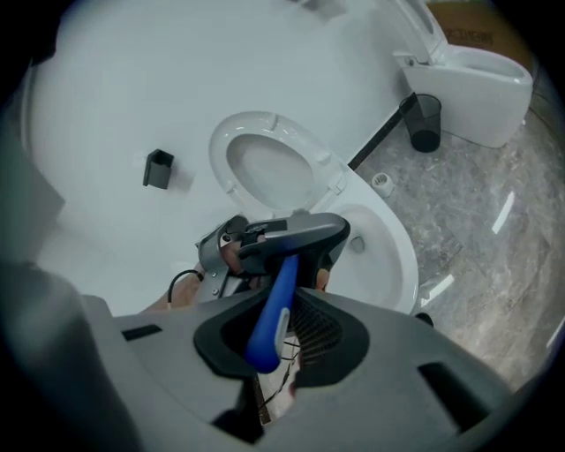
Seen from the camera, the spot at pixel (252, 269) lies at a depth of 14 cm.
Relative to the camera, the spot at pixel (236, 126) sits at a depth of 33 cm.
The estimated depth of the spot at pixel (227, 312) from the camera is 6 cm.
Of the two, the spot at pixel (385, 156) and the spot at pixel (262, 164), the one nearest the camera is the spot at pixel (262, 164).
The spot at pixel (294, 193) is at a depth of 50 cm.
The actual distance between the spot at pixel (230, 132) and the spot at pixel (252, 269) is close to 40 cm.
